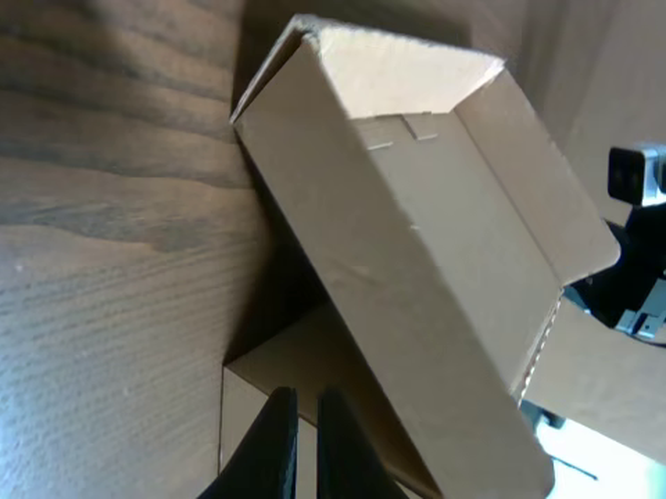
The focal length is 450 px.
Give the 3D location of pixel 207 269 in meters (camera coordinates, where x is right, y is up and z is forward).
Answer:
(-0.045, -0.007, 0.158)

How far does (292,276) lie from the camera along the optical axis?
0.689 ft

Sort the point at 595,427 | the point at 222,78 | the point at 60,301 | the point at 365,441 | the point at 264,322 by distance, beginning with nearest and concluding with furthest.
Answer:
the point at 365,441, the point at 60,301, the point at 222,78, the point at 264,322, the point at 595,427

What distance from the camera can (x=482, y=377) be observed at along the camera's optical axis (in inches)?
4.74

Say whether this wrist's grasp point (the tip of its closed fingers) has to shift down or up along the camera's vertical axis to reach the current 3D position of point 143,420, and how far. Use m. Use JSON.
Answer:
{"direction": "down", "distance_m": 0.027}

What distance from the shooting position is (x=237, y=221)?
163mm

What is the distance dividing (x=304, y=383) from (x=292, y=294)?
0.168 feet

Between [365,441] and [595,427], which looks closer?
[365,441]

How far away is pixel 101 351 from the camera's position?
0.427 feet

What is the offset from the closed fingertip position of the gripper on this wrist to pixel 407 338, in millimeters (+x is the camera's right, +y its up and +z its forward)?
(28, 8, 36)

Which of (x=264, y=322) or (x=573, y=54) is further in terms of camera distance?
(x=573, y=54)

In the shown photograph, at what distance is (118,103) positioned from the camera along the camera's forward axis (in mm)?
110

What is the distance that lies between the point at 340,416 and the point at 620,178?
35.4cm

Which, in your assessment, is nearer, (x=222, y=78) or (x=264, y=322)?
(x=222, y=78)

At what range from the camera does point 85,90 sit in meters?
0.10

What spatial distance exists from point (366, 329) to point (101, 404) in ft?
0.28

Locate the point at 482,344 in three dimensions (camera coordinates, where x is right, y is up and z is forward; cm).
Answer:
(3.8, -2.4, 11.8)

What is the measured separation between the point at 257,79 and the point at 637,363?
39.38 inches

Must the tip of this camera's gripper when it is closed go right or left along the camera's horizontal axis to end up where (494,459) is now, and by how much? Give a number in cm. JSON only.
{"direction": "right", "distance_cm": 5.1}

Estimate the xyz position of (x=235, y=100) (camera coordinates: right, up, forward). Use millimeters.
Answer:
(-32, 48, 143)

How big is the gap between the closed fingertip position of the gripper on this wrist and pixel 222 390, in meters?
0.11

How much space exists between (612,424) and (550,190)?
34.88 inches

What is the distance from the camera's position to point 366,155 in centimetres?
12.3

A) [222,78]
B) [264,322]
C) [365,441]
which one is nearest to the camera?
[365,441]

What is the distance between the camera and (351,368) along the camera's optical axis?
0.18 meters

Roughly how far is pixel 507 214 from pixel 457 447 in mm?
179

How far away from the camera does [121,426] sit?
0.482 feet
